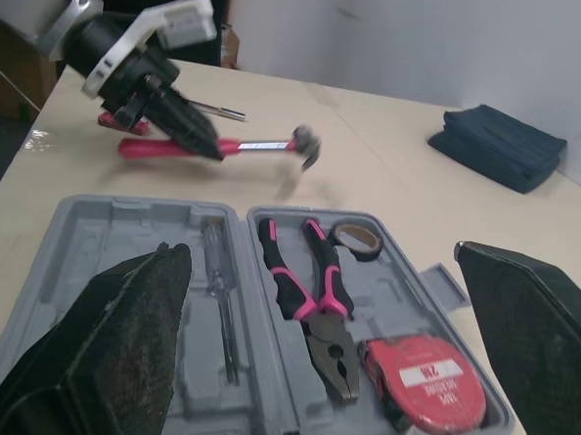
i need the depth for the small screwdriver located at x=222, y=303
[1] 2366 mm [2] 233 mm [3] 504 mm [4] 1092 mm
2
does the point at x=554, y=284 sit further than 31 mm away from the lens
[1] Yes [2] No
1
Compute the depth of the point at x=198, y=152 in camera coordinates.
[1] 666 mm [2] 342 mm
2
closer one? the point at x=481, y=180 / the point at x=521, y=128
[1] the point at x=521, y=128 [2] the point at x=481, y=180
2
